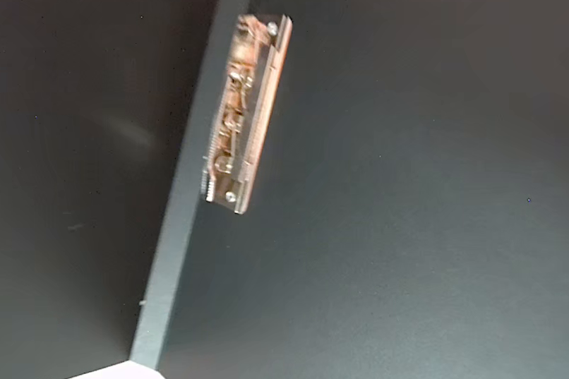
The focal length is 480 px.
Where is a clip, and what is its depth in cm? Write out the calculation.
Position in the image: (248, 113)
Endpoints: (222, 203), (266, 16)
Apparent span = √((266 - 222)² + (203 - 16)²) = 192 px
True span ≈ 9.9 cm
Distance from the camera = focal length × true span / apparent span = 480 × 9.9 / 192 = 24.8 cm
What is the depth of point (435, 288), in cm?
18.4
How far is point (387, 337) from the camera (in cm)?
19.4
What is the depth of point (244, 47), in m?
0.265
